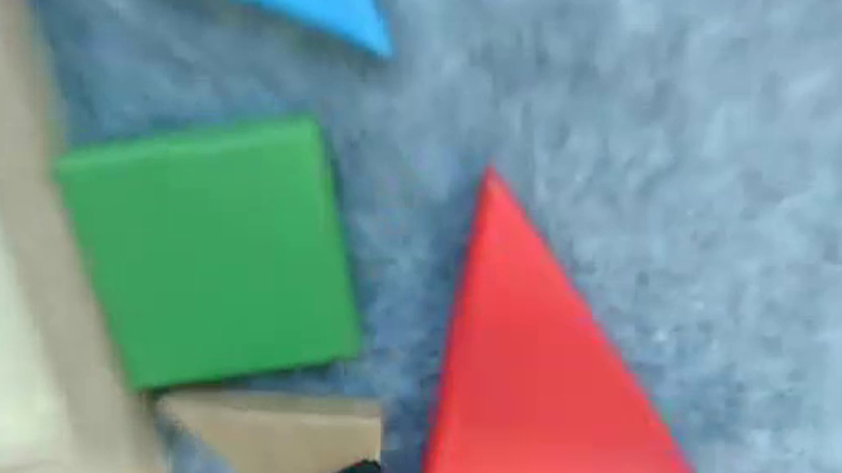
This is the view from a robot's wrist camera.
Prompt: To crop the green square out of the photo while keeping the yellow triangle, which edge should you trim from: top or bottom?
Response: Top.

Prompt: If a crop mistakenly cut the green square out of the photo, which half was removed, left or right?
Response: Left.

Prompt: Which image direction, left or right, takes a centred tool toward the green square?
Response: Left.

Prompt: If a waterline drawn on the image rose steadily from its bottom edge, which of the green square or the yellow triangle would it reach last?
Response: The green square.

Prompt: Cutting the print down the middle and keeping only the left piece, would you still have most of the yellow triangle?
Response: Yes.

